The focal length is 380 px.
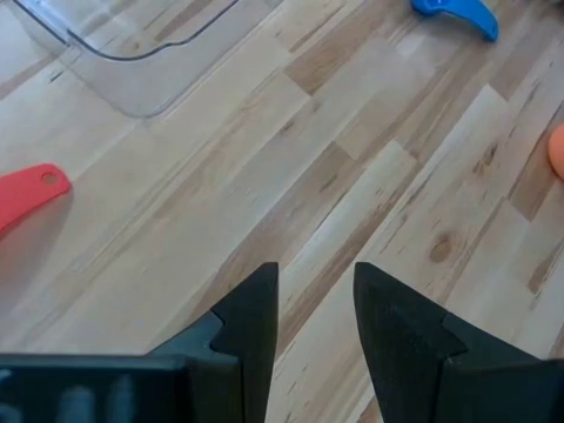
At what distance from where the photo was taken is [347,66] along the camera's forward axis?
397mm

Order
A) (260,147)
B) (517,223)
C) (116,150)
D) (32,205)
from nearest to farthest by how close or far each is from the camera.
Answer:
(32,205), (116,150), (260,147), (517,223)

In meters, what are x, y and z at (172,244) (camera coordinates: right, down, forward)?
(-0.092, 0.028, 0.319)

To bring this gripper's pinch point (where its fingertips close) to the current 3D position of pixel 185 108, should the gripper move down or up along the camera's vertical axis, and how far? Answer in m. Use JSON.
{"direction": "up", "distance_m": 0.113}

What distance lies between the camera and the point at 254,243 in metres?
0.335

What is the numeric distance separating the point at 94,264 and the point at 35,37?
0.671ft

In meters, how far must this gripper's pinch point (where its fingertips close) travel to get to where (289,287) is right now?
0.230

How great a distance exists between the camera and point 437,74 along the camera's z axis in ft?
1.389

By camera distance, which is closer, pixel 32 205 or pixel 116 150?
pixel 32 205

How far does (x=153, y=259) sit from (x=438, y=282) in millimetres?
267

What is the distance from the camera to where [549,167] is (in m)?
0.433

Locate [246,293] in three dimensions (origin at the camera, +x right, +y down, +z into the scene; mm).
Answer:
(-8, 18, 83)

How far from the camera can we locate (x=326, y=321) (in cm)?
33.5

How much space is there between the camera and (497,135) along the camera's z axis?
1.397 ft

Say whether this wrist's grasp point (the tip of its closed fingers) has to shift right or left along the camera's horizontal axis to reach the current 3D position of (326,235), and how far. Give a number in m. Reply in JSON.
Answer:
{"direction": "right", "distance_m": 0.029}

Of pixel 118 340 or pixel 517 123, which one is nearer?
pixel 118 340

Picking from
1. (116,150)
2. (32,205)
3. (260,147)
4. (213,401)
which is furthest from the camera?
(260,147)

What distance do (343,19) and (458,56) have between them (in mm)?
144

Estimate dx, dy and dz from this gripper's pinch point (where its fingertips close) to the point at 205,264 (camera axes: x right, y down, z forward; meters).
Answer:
(-0.076, 0.025, 0.213)

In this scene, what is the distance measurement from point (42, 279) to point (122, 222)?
7.1 centimetres

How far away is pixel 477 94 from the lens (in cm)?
43.1

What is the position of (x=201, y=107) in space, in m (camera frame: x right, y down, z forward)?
(-0.074, -0.095, 0.350)

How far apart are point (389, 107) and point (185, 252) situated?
0.833 feet

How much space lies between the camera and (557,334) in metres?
0.389

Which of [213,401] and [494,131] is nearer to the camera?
[213,401]

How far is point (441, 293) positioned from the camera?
368 millimetres

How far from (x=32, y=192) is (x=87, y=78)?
111 millimetres
